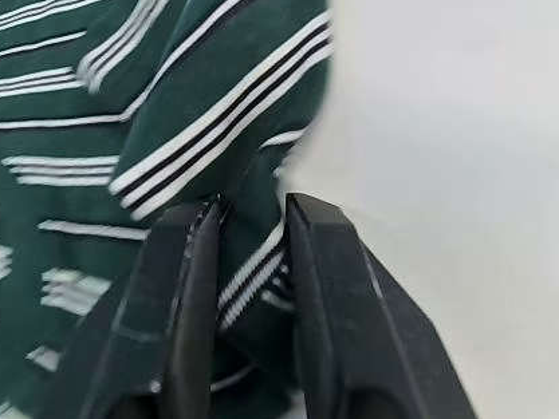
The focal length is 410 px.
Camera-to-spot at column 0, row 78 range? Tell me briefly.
Its depth is about 167mm.
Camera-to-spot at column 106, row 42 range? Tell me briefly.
Its depth is about 142mm.
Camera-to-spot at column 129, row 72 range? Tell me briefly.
Its depth is about 131mm.
